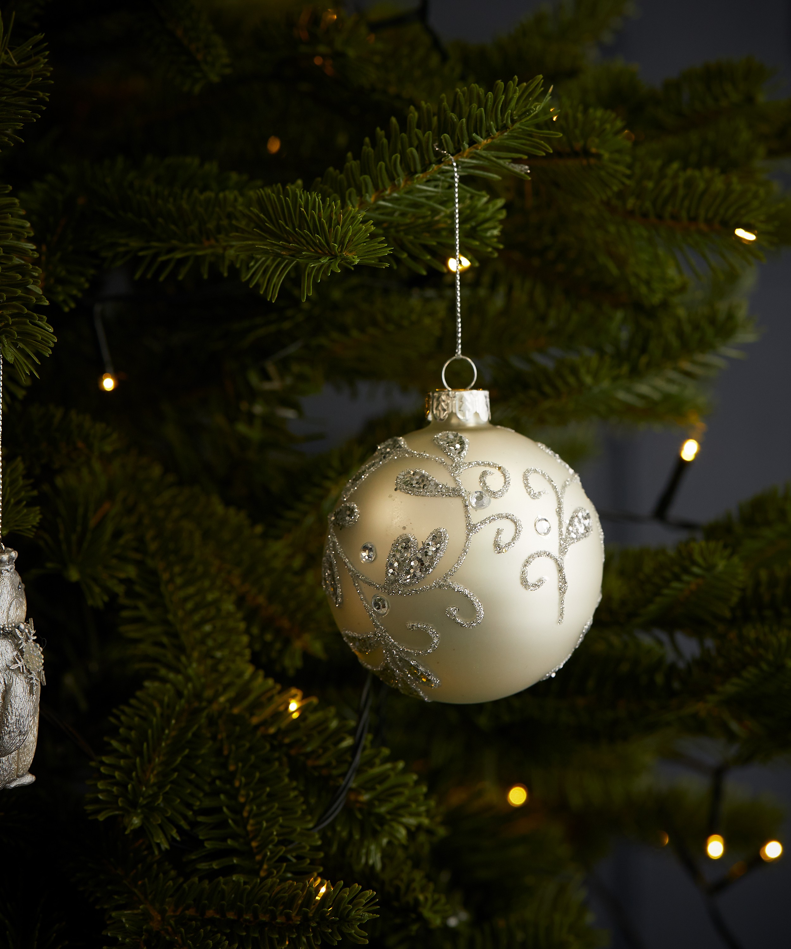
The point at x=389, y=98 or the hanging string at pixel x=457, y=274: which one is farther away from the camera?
The point at x=389, y=98.

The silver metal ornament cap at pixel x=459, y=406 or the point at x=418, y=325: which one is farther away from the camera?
The point at x=418, y=325.

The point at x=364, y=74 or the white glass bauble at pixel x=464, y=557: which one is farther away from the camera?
The point at x=364, y=74.

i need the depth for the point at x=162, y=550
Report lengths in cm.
37.9 centimetres.

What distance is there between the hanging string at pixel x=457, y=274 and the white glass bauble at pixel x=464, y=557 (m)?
0.080 metres.

